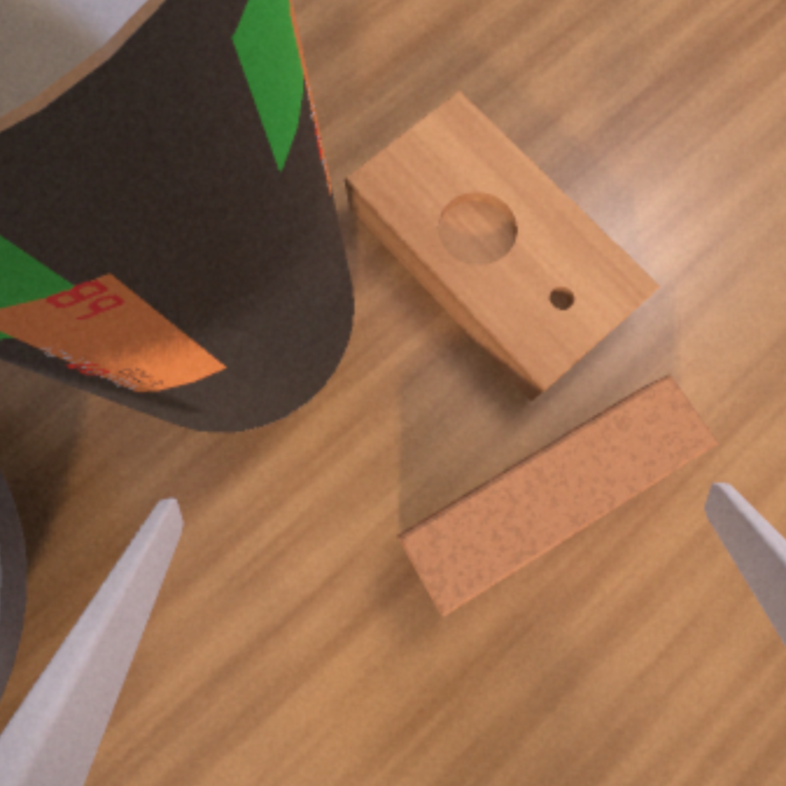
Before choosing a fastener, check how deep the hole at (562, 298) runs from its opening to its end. approx. 6 mm
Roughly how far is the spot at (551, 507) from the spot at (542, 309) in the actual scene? approx. 48 mm
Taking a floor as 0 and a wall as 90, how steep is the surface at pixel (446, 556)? approx. 0°
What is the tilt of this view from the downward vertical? approx. 11°
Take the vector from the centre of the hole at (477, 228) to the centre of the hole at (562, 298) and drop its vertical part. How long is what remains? approx. 28 mm
